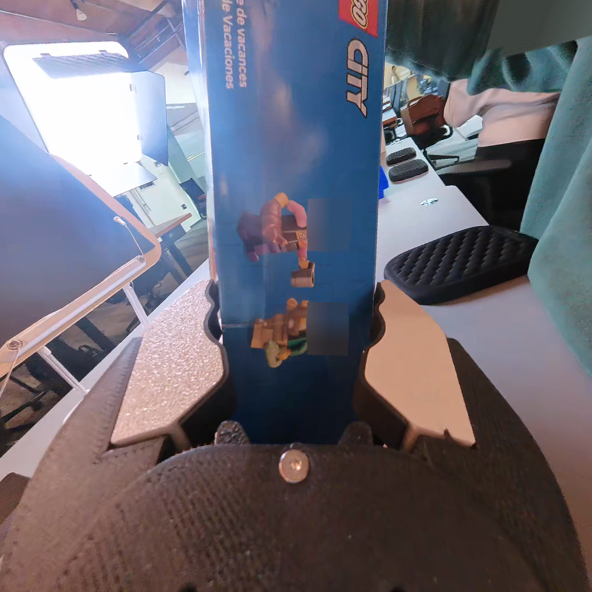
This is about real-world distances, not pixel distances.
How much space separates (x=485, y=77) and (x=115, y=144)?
787 millimetres

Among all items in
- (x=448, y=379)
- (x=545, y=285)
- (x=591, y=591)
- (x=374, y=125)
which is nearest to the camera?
(x=448, y=379)

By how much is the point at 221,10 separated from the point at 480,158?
1125 mm

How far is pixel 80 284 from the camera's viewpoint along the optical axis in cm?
35.2

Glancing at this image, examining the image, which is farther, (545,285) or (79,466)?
(545,285)

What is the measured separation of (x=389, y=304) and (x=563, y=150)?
1.008ft

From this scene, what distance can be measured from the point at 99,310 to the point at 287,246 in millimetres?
3779

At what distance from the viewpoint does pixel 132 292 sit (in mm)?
444

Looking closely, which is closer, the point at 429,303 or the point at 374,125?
the point at 374,125

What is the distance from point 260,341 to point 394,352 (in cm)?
5.3

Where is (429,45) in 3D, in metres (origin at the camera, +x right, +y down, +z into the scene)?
(0.162, -0.305, 0.302)

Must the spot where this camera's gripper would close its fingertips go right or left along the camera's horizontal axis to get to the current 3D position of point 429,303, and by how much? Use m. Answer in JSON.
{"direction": "right", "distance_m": 0.172}

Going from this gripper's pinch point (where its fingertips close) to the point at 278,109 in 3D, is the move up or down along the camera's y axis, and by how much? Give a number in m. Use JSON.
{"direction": "up", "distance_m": 0.060}

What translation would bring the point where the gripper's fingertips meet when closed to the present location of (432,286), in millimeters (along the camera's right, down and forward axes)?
(174, -3, 172)

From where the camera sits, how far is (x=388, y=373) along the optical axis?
0.07 meters

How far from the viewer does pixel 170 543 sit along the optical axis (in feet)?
0.13

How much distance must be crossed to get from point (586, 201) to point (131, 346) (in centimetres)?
34.3

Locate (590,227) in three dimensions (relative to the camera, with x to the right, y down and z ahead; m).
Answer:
(0.247, -0.058, 0.209)

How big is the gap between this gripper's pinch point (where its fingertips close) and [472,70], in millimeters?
399

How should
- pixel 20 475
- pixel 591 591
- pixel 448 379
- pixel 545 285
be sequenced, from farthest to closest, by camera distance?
1. pixel 20 475
2. pixel 545 285
3. pixel 591 591
4. pixel 448 379

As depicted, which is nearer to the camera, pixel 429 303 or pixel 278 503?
pixel 278 503

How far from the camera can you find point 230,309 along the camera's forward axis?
0.10 m

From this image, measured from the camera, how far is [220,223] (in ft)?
0.31

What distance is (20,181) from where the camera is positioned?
35.8cm

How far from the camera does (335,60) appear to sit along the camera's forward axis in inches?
3.71

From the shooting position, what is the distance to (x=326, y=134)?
0.10m

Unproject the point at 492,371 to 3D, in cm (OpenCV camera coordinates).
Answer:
(17.9, 6.9, 22.7)
